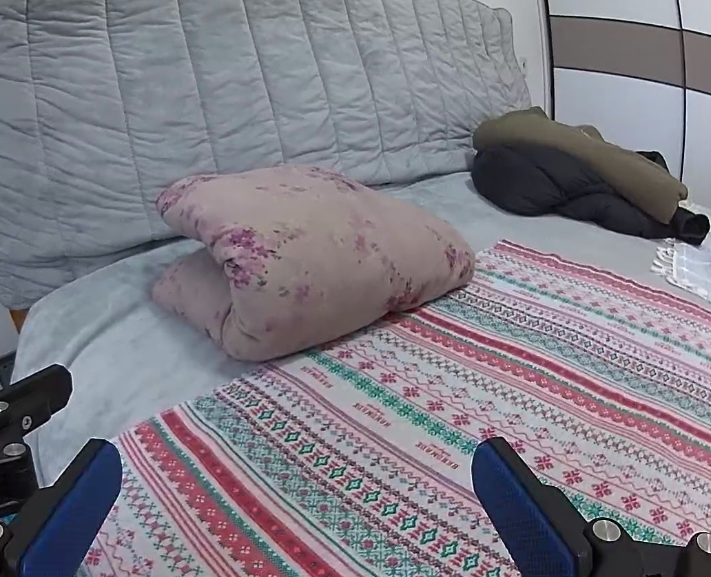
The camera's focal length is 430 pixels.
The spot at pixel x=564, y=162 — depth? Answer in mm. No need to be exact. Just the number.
830

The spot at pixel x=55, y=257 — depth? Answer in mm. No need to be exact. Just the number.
540

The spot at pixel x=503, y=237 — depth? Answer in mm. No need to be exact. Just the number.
744

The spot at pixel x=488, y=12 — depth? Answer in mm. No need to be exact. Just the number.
1243

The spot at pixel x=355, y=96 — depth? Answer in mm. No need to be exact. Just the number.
858

